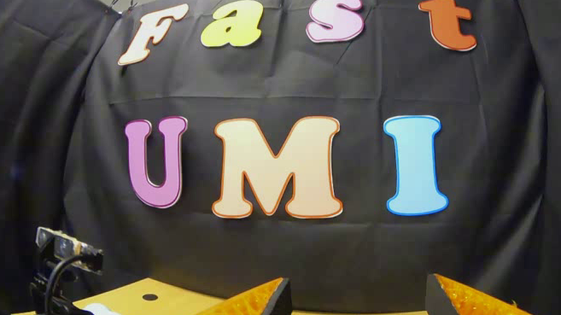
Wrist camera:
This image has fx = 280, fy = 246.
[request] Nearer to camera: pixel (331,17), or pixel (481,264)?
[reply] Pixel (481,264)
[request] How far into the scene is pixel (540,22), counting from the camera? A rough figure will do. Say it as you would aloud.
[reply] Twenty-one inches
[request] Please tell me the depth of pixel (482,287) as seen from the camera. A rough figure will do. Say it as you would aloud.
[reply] Twenty-four inches
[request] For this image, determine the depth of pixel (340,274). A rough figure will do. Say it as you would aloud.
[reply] Twenty-seven inches
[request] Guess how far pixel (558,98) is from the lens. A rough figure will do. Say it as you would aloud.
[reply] Twenty inches
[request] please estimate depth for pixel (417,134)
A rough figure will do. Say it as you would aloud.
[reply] Twenty-eight inches
